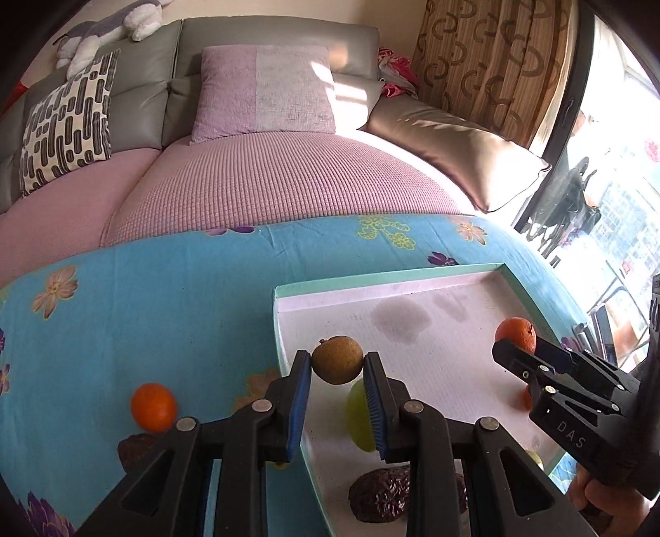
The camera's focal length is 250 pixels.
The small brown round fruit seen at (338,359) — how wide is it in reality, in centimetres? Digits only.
2.5

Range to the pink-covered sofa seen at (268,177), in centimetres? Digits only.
36.5

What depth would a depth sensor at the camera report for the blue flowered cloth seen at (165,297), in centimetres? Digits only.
19.7

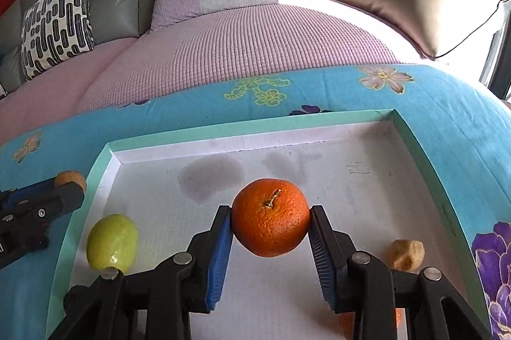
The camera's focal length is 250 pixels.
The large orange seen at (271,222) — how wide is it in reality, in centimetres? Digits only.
3.6

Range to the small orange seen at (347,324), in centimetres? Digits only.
10.3

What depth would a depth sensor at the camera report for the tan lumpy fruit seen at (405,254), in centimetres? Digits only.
12.4

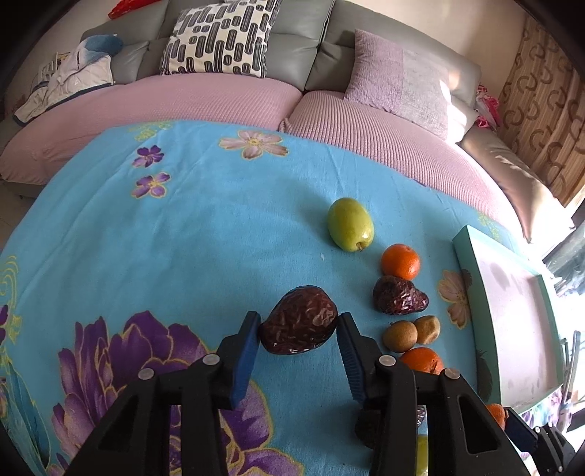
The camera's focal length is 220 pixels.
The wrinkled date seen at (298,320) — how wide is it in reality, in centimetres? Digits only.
4.3

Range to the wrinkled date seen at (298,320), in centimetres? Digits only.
10.9

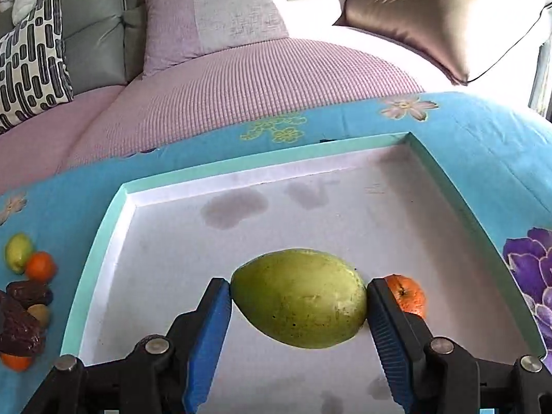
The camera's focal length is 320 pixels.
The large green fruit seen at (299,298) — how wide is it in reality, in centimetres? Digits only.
4.9

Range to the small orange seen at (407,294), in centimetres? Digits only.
16.6

